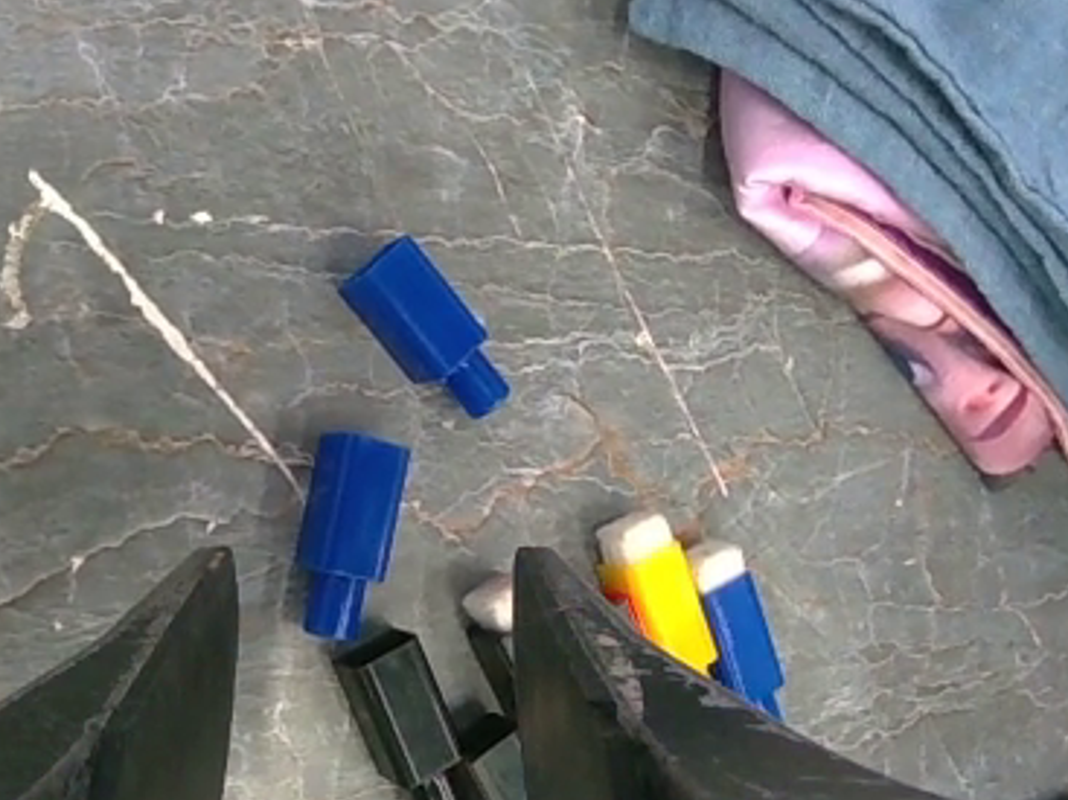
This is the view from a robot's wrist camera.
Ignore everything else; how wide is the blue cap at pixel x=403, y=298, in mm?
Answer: Around 16mm, I'd say.
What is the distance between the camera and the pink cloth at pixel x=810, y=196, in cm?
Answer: Around 22.1cm.
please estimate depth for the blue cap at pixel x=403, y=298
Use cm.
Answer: That's 19.1cm.
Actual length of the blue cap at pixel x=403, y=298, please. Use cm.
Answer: 3.3cm, roughly.
